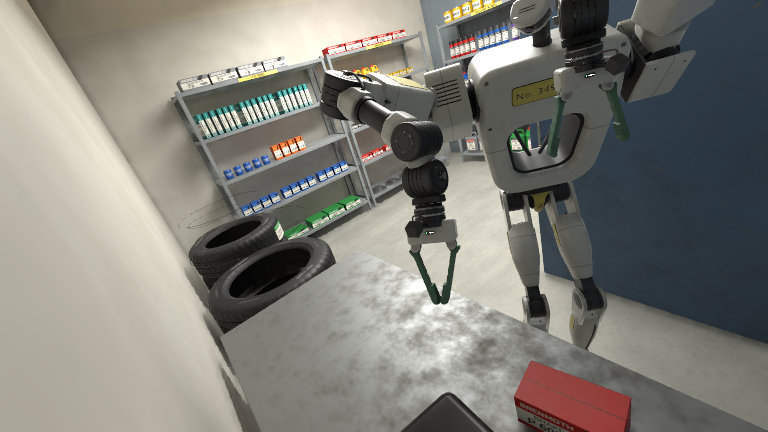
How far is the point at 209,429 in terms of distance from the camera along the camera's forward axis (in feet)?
1.768

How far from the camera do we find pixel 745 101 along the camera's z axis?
44.39 inches

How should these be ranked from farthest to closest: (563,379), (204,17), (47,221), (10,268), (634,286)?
1. (204,17)
2. (634,286)
3. (563,379)
4. (47,221)
5. (10,268)

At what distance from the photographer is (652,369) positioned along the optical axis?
144.8 cm

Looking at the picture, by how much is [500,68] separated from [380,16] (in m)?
4.131

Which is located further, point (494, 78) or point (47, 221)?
point (494, 78)

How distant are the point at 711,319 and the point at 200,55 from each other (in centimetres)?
430.0

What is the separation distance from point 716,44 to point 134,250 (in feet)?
6.397

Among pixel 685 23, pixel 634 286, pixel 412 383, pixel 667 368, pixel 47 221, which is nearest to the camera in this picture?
pixel 47 221

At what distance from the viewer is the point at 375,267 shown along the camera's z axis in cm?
124.6

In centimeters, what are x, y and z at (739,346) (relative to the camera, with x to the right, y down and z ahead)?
(159.0, 58.4, 143.1)

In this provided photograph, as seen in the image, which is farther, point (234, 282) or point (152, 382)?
point (234, 282)

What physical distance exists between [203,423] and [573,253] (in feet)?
4.148

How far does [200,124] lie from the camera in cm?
290.3

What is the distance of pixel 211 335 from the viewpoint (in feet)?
4.490

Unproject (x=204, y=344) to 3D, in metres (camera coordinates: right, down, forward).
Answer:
(-0.579, 0.414, 1.032)

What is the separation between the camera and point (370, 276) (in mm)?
1199

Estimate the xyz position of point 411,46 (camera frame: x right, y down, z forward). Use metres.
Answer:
(0.404, -2.488, 4.698)

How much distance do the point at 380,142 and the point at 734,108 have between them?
3781 millimetres

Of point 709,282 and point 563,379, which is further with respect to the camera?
point 709,282

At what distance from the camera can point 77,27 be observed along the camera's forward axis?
2.641 metres

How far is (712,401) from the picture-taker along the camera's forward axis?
127.7 centimetres

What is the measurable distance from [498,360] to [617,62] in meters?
0.633
